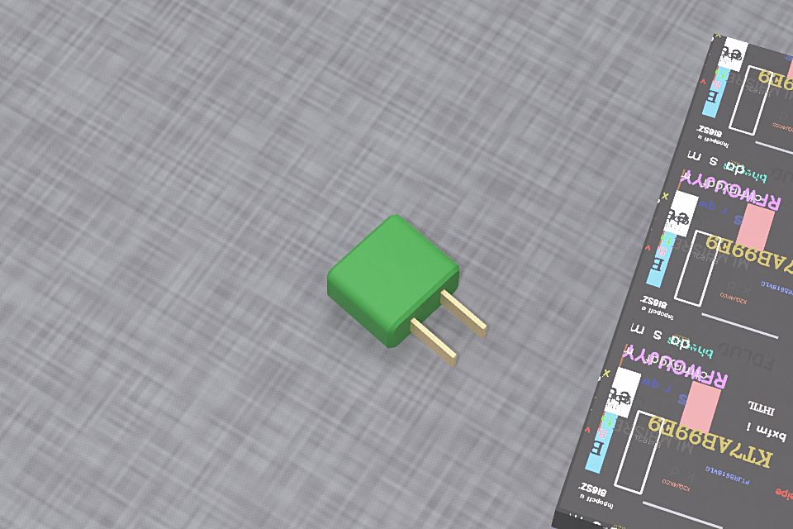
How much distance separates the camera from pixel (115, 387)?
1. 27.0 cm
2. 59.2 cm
2
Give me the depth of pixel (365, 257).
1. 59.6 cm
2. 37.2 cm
1
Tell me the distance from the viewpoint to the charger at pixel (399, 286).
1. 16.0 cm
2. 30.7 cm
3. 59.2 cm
3
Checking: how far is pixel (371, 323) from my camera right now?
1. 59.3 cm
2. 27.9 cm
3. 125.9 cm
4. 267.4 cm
1
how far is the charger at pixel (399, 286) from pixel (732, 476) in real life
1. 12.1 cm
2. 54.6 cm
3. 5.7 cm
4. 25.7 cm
1
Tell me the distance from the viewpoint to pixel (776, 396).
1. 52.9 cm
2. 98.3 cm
1
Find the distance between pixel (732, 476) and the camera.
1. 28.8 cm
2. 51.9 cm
2
